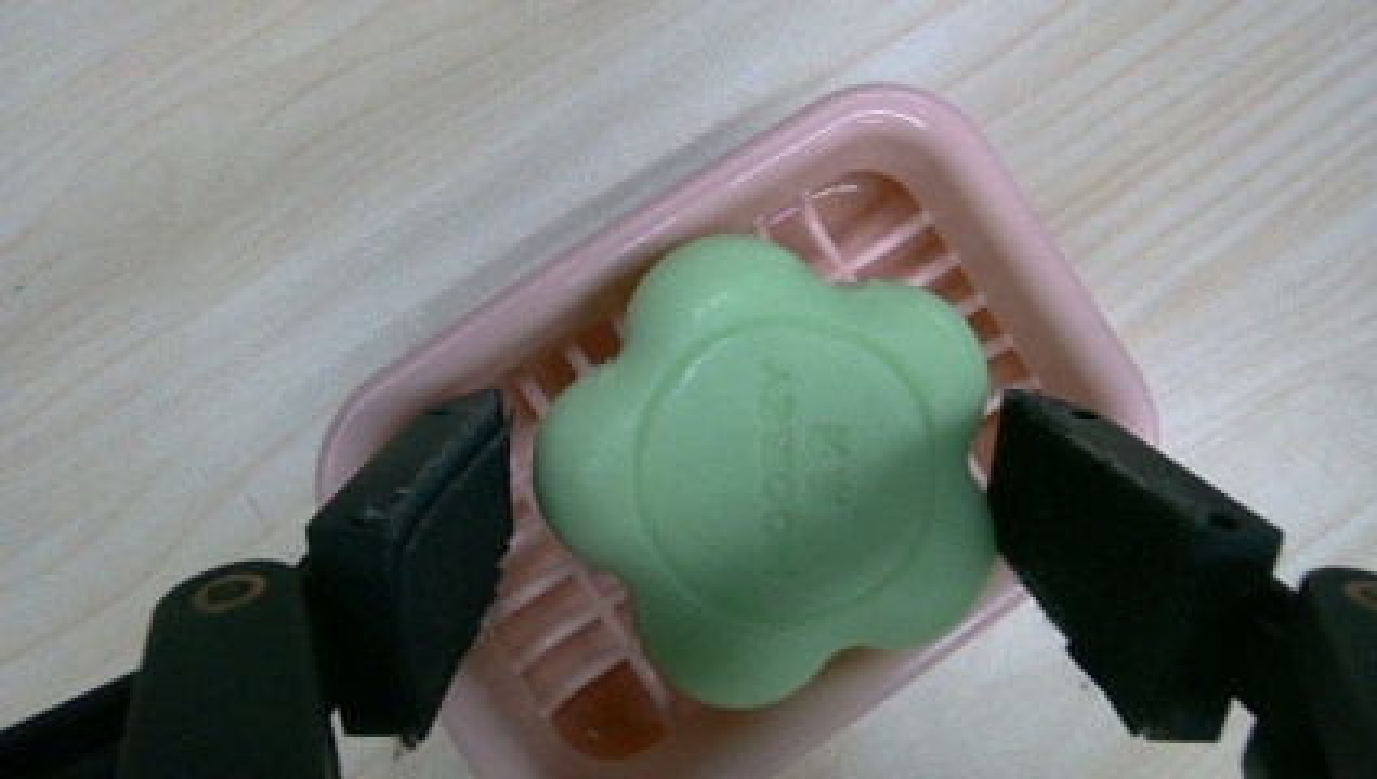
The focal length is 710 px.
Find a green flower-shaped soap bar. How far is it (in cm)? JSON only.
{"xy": [751, 478], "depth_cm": 9.1}
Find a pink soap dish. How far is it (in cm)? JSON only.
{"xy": [871, 186], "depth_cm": 12.9}
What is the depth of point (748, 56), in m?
0.144
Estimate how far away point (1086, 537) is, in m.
0.078
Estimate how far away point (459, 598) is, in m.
0.077
